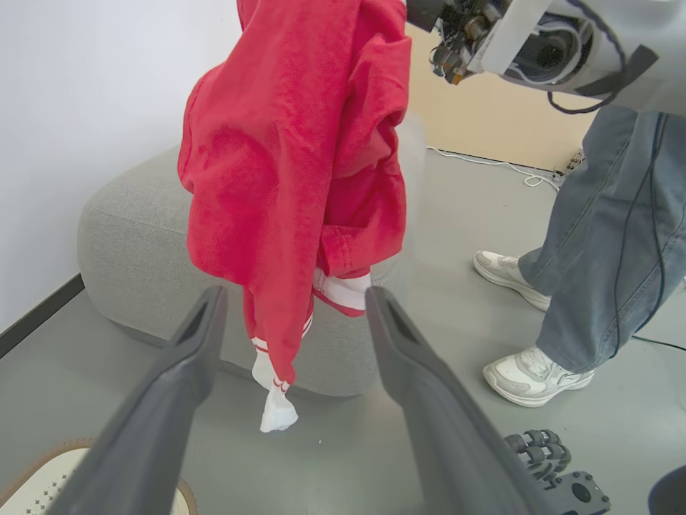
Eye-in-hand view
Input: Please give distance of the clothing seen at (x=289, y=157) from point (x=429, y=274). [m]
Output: 0.860
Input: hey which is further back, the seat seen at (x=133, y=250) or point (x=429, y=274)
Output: point (x=429, y=274)
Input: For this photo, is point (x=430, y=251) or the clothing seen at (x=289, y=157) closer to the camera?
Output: clothing seen at (x=289, y=157)
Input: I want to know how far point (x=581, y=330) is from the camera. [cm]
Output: 68.5
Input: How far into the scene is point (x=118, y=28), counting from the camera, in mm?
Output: 684
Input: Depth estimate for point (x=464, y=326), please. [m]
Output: 0.886
